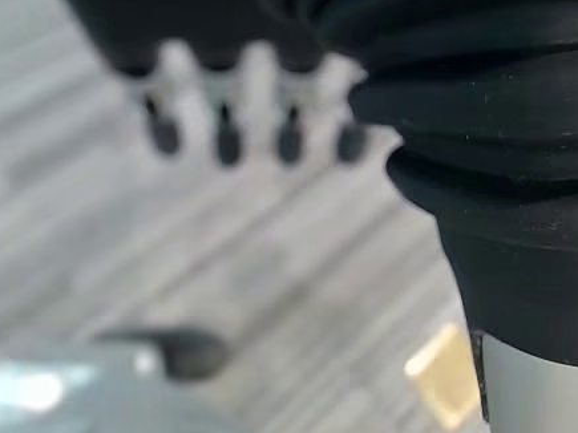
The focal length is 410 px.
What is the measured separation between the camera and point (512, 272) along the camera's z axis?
0.083m

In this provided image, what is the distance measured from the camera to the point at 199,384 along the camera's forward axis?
0.532 metres

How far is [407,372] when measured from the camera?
1.966 feet

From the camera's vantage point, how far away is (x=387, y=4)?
70mm

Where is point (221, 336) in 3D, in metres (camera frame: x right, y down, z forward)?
(-0.092, 0.163, 0.553)

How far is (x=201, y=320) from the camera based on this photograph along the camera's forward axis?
55.3cm

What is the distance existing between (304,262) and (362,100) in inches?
20.48

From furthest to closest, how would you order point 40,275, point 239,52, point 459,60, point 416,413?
point 416,413 → point 40,275 → point 239,52 → point 459,60

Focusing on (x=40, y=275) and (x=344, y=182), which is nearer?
(x=40, y=275)

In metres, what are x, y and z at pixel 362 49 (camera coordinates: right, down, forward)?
(0.014, -0.032, 0.082)

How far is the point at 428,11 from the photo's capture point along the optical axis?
0.067 meters

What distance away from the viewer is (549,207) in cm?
6.8

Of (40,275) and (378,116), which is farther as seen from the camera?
(40,275)

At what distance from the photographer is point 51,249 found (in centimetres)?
53.9

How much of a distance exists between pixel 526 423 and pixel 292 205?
0.533 metres

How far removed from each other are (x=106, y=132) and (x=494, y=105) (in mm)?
617

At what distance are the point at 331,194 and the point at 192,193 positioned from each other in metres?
0.211

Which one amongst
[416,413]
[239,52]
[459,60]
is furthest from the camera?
[416,413]

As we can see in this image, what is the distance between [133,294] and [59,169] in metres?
0.204

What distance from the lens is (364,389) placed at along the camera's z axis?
579 mm

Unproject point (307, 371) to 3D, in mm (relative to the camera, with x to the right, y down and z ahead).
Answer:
(25, 215, 568)

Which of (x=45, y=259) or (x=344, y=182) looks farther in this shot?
(x=344, y=182)

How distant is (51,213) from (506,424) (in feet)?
1.925
